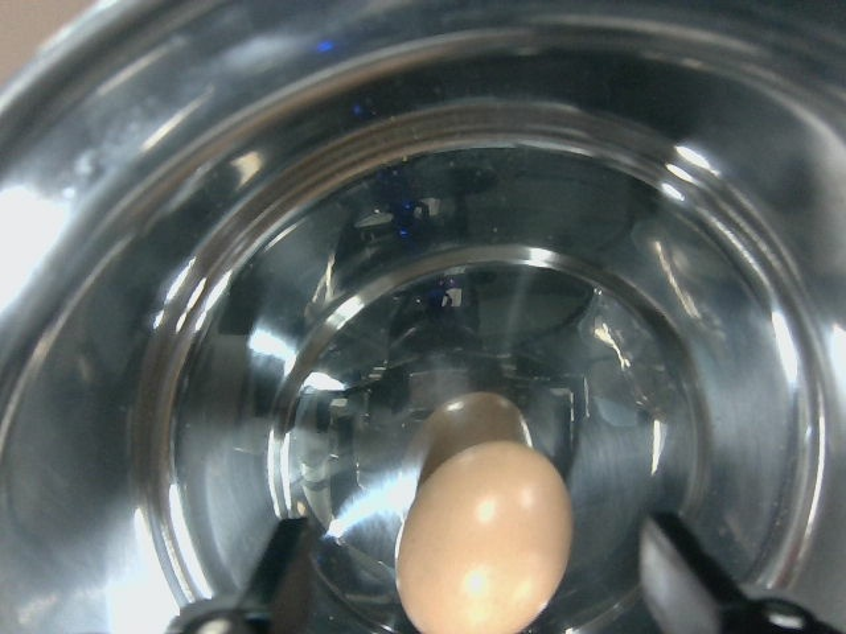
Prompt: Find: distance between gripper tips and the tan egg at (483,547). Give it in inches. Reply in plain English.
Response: Around 0.6 inches, I'd say.

